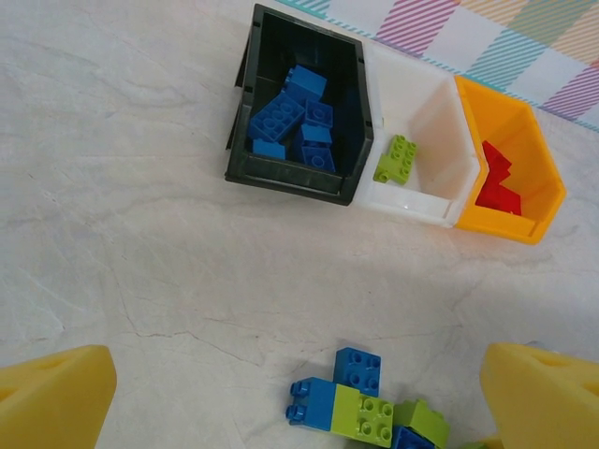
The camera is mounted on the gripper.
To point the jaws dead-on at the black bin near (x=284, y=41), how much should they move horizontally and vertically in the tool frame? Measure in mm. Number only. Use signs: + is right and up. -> (-10, 78)
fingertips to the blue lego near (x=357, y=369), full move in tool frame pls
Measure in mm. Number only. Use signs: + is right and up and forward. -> (49, -155, 140)
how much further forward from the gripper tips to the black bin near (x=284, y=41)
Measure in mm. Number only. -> 363
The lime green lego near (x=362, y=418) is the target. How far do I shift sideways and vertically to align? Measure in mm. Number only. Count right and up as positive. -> (50, -173)
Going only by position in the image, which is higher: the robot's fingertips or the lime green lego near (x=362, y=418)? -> The robot's fingertips
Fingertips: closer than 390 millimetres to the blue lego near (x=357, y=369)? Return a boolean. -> True
